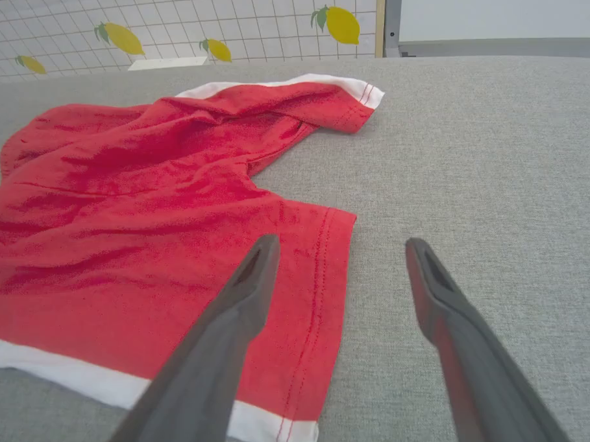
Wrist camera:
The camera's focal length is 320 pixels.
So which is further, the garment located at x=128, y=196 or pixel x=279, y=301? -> The garment located at x=128, y=196
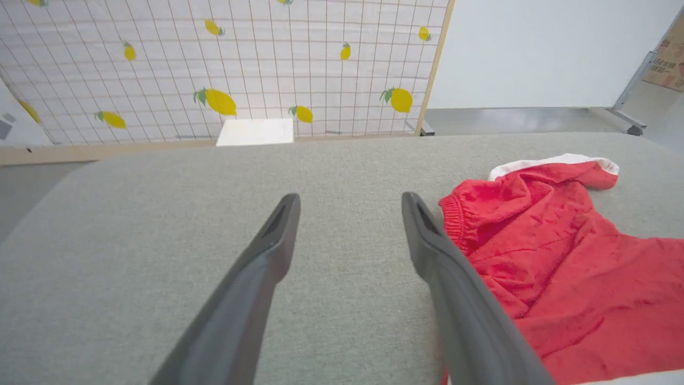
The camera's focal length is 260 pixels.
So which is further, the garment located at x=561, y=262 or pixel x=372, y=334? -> The garment located at x=561, y=262
